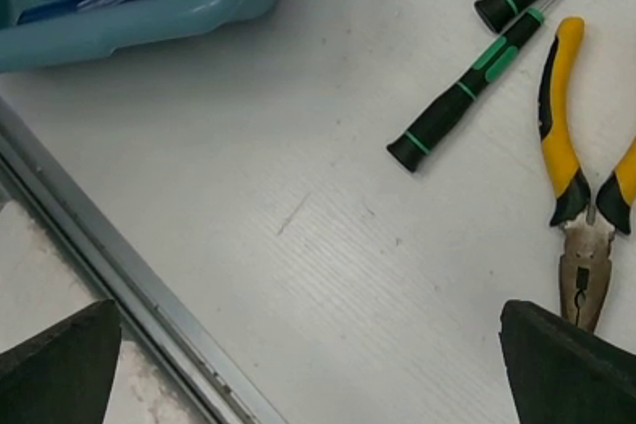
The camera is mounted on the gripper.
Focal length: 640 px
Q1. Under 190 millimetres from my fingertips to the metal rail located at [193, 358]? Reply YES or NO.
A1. NO

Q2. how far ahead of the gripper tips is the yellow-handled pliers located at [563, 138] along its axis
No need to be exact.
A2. 136 millimetres ahead.

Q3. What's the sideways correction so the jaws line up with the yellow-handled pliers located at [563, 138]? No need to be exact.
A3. Roughly 116 millimetres right for the yellow-handled pliers located at [563, 138].

